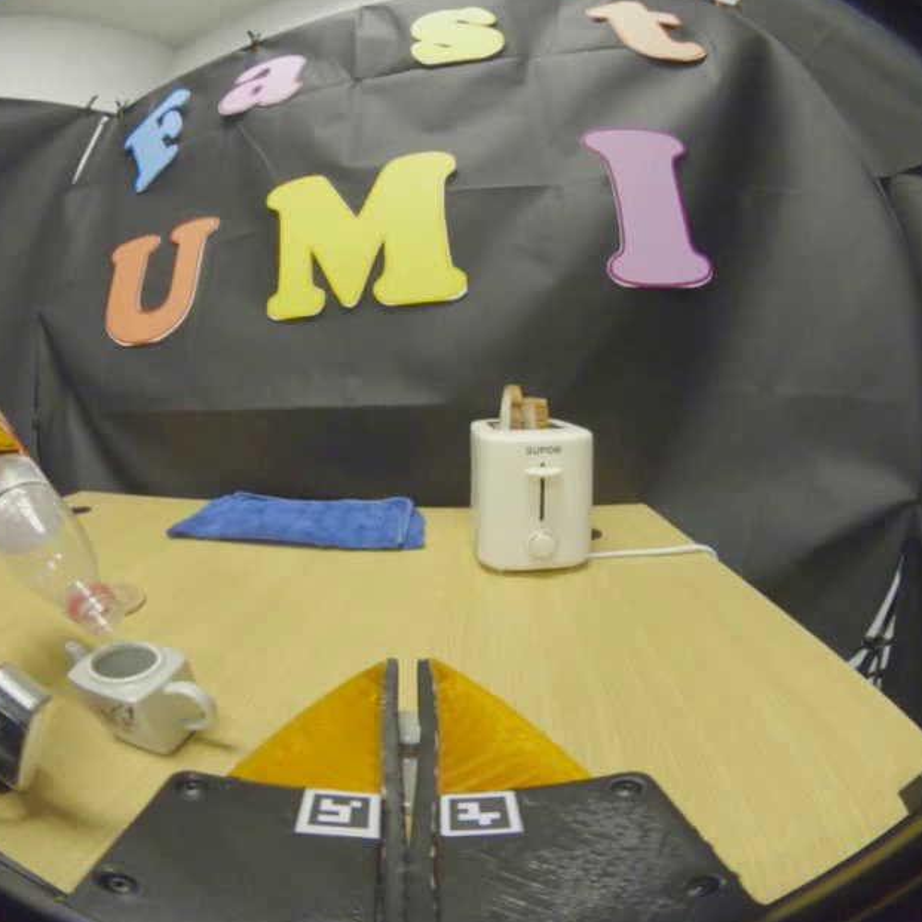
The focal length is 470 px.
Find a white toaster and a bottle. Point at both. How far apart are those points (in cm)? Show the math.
White toaster: at (532, 465), depth ≈ 45.1 cm
Bottle: at (43, 558), depth ≈ 19.1 cm
Difference across the image ≈ 32.1 cm
Depth difference = 45.1 - 19.1 = 26.0 cm
Total distance = √(difference across the image² + depth difference²) = √(32.1² + 26.0²) = 41.3 cm
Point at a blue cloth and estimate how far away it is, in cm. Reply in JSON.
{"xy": [241, 517], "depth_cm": 63.3}
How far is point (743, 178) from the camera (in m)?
0.449
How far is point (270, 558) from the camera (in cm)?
53.4
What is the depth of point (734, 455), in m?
0.566
